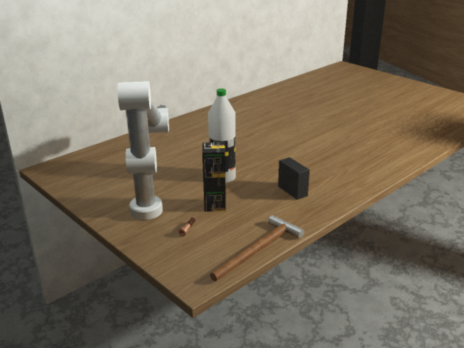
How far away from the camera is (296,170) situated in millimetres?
1684

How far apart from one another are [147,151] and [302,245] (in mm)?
514

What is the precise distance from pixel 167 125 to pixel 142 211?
0.269 metres

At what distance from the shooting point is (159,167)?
1.920 metres

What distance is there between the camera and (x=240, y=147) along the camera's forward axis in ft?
6.737

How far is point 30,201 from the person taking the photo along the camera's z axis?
6.509 feet

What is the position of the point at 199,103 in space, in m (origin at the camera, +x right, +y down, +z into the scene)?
(-0.145, -0.310, 2.384)

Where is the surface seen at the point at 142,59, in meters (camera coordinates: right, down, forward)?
(-0.346, -0.444, 2.099)

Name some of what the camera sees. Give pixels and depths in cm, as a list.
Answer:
- bottle (224, 130): 172.6 cm

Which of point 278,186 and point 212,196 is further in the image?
point 278,186

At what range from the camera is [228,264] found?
1.396 meters

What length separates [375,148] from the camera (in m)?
2.035

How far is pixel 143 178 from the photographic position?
1.576 metres

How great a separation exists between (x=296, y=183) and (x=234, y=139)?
0.826ft

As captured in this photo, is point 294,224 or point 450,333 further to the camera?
point 450,333

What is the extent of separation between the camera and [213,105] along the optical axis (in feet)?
5.644

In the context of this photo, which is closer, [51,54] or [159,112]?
[159,112]

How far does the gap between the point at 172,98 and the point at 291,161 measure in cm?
74.3
